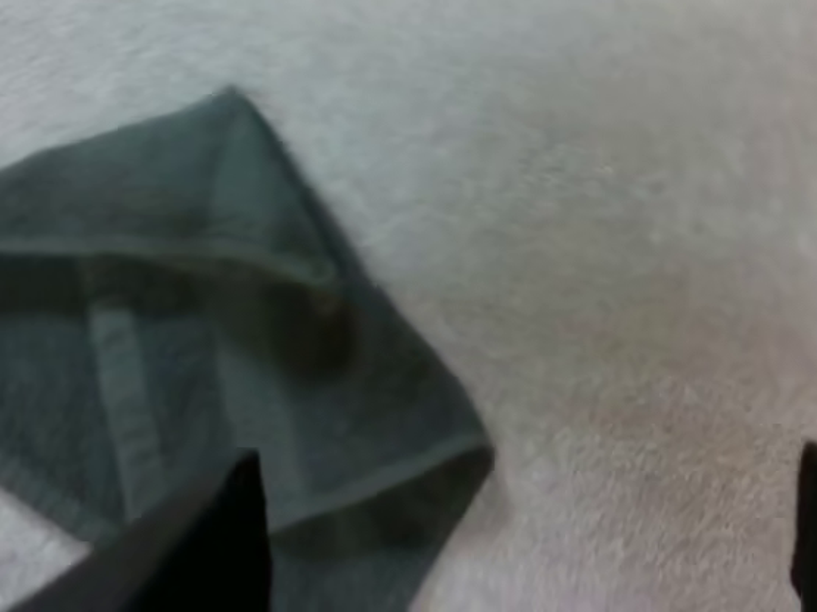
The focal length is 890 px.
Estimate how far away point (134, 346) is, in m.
0.39
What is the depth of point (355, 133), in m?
0.42
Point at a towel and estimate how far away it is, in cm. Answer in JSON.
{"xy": [195, 317], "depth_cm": 39.7}
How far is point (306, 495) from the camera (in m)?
0.38
